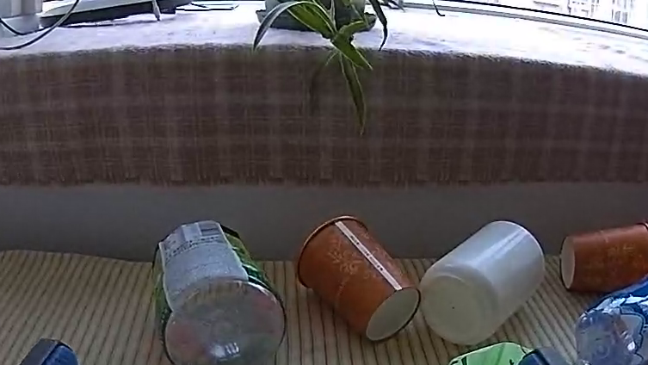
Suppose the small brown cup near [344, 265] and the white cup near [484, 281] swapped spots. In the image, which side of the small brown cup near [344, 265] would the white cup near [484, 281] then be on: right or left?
left
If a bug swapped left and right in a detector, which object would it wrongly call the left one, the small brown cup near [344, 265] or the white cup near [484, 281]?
the white cup
